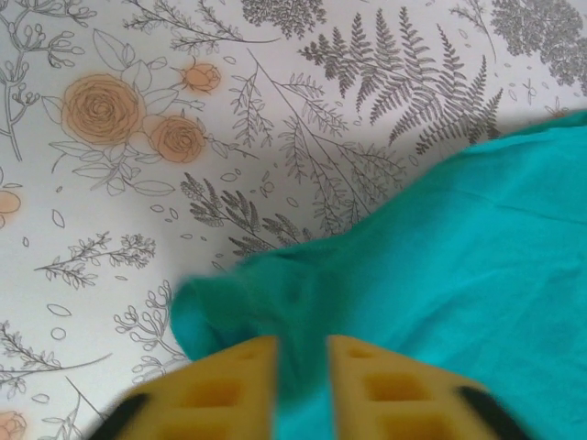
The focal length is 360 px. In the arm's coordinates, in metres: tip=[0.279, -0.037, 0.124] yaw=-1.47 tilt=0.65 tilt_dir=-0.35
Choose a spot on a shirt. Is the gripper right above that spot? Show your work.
Shirt: at (458, 276)
Going straight down, the gripper lands at: (246, 312)
Error right in the image ≈ 0.133 m
Error up in the image ≈ 0.014 m
Image right, in the arm's axes = (cos(yaw), sin(yaw)) = (cos(-1.47), sin(-1.47)) = (0.101, -0.995)
Image up, in the arm's axes = (-sin(yaw), cos(yaw)) = (0.995, 0.101)
Move = error right · image right + error up · image up = 0.133 · (0.101, -0.995) + 0.014 · (0.995, 0.101) = (0.027, -0.131) m
Goal = tip + move = (0.279, -0.037) + (0.027, -0.131) = (0.306, -0.168) m
Length of the move = √(0.027² + (-0.131)²) = 0.134 m
Lined up (within 0.02 m)? 0.134 ≥ 0.02, so no
